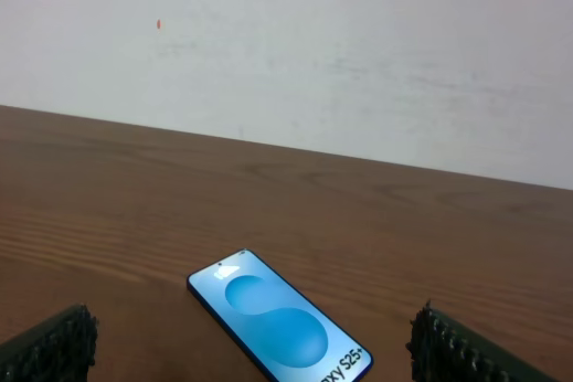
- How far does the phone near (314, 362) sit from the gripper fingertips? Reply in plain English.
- The Euclidean distance from the gripper fingertips to the phone near (314, 362) is 7.6 in.
